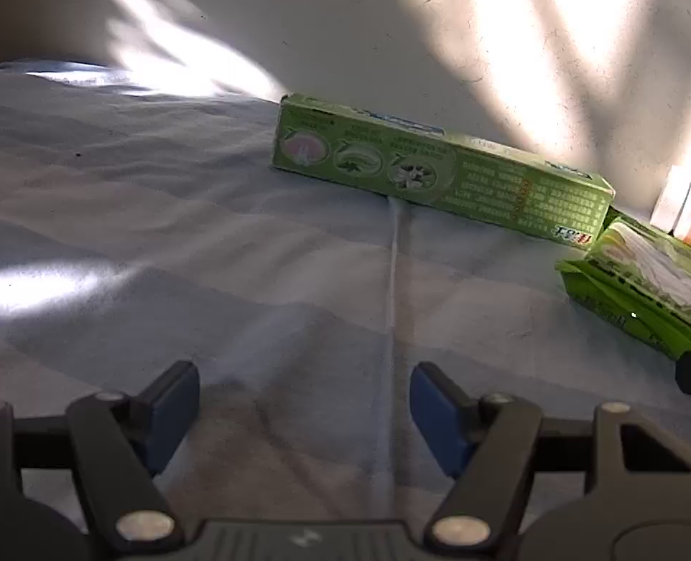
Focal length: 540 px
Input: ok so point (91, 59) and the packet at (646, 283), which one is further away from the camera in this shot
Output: point (91, 59)
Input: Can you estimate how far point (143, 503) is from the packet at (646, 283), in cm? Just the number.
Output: 23.7
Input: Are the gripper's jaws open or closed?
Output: The gripper's jaws are open, with nothing between them.
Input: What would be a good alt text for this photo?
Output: An open robot gripper faces a long green box and a green packet on a striped cloth beside a sunlit wall.
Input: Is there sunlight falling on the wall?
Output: Yes, in bright patches.
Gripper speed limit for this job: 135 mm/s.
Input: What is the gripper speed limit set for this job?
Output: 135 mm/s
